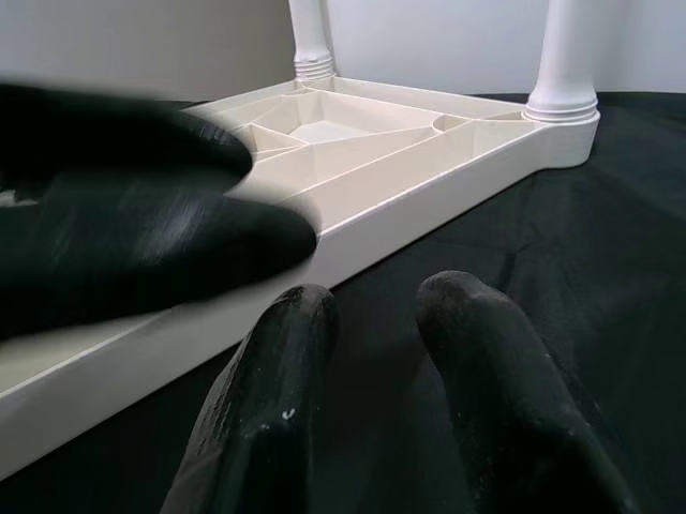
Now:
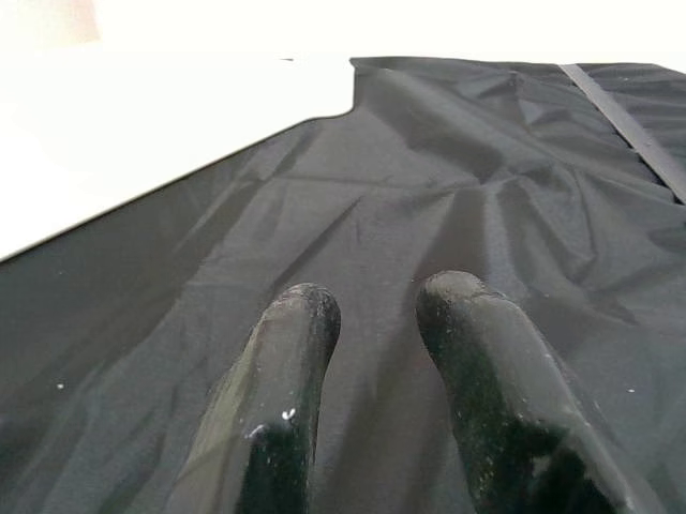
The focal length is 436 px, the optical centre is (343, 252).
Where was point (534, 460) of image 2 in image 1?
on the gripper
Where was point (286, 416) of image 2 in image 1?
on the gripper
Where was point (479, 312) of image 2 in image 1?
on the gripper
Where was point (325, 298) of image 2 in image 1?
on the gripper
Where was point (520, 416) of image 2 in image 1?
on the gripper
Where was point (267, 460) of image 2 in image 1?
on the gripper
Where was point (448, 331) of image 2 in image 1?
on the gripper
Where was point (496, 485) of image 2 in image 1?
on the gripper
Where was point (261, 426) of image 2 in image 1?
on the gripper
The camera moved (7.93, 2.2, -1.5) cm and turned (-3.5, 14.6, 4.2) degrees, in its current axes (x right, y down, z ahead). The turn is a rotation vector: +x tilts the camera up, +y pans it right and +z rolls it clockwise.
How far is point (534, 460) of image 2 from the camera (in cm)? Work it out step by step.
Match in image 1: it moves with the camera, so can't triangulate
Depth ≈ 5.8 cm
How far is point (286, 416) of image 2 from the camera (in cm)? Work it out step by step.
Match in image 1: it moves with the camera, so can't triangulate
Depth ≈ 5.8 cm
